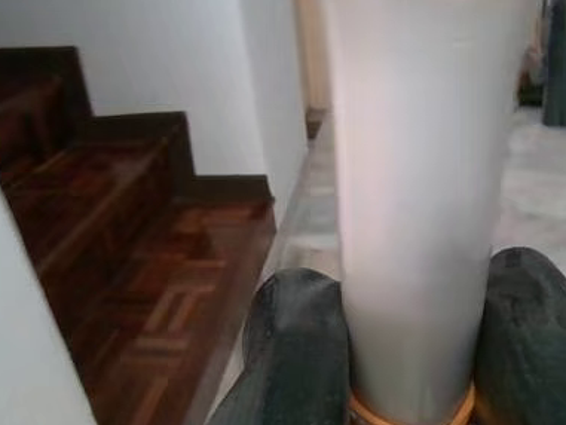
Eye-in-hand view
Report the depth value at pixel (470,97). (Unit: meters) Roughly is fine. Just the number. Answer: 0.06
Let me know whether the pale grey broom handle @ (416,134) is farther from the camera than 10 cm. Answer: No
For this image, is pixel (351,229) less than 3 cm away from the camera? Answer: No
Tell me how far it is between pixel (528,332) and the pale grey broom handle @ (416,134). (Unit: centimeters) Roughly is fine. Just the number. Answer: 3
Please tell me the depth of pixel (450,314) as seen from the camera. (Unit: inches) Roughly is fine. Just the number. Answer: 3
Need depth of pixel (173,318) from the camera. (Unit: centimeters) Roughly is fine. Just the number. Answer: 115
